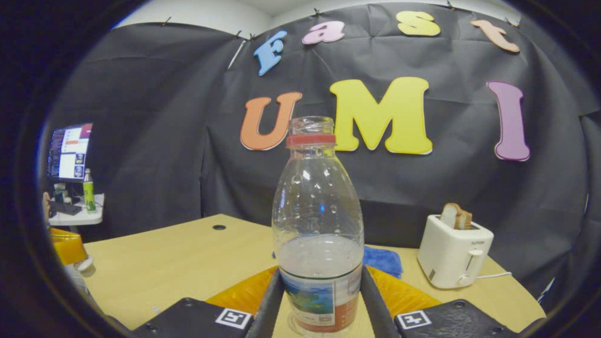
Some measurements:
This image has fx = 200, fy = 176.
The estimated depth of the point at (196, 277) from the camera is 34.4 cm.
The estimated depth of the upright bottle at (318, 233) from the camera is 10.0 cm.
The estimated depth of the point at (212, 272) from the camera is 38.3 cm.
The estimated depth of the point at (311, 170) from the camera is 11.0 cm.
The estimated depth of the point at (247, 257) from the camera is 49.1 cm.
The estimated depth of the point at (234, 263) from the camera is 45.0 cm.
